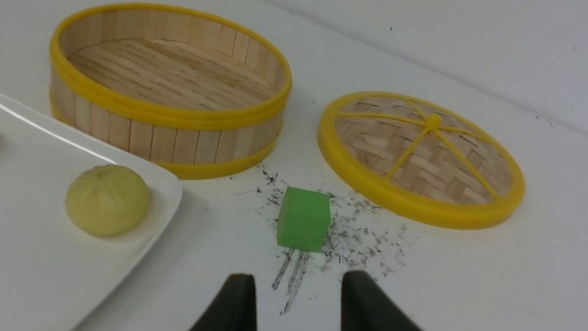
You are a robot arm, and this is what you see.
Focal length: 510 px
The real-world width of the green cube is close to 4.1 cm.
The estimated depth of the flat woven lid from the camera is 49.9 cm.
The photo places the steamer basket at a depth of 50.7 cm.
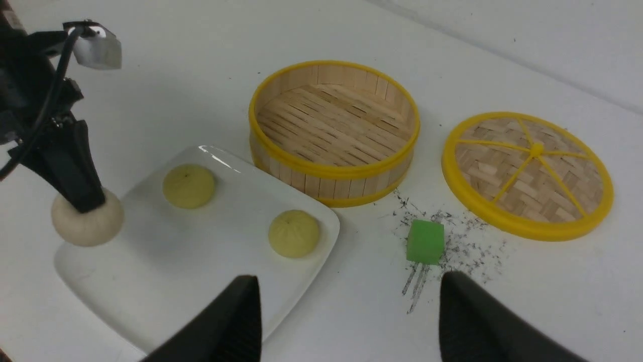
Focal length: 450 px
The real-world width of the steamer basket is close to 22.6 cm.
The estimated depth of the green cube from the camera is 49.8 cm.
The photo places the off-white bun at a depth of 40.0 cm.
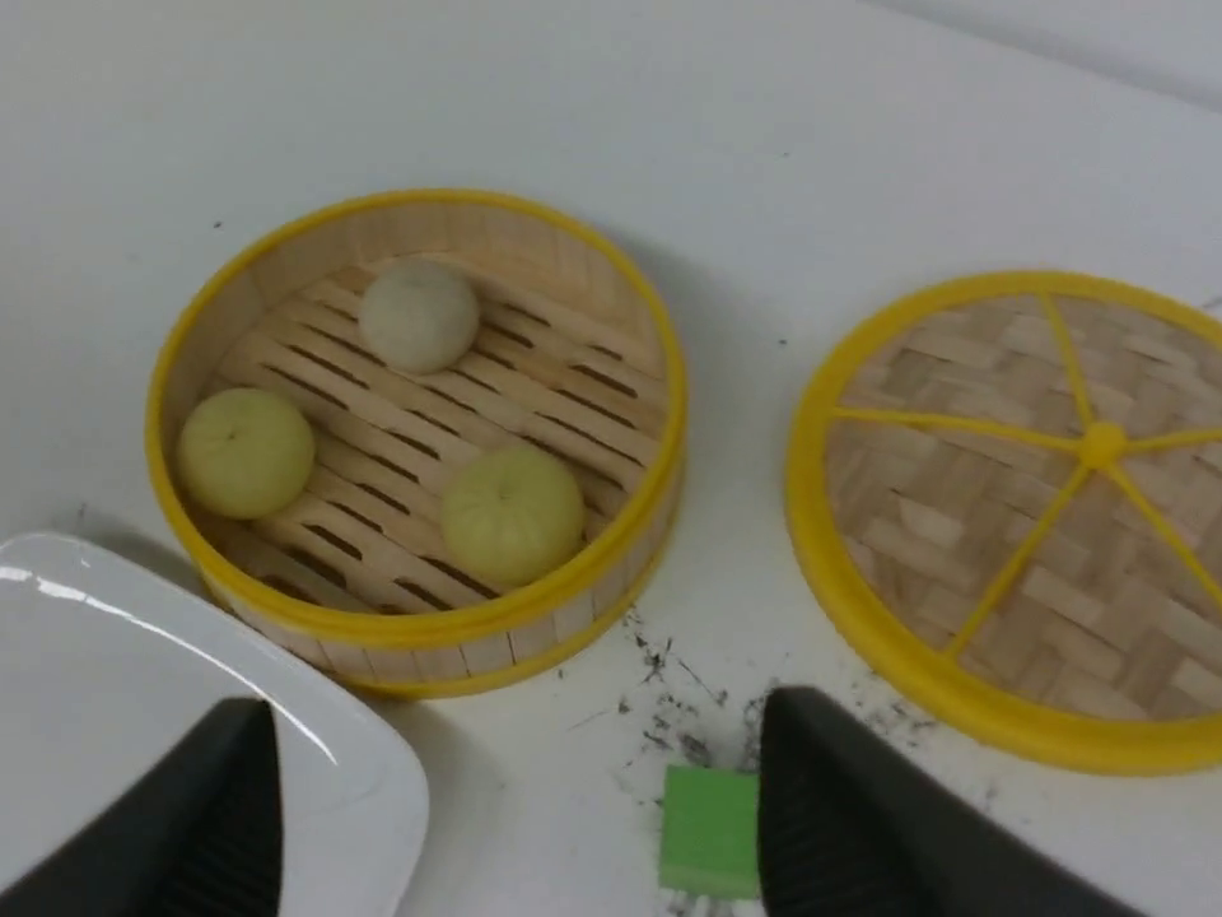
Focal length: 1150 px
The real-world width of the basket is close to 21.6 cm.
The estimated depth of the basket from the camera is 40.8 cm.
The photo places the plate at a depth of 47.3 cm.
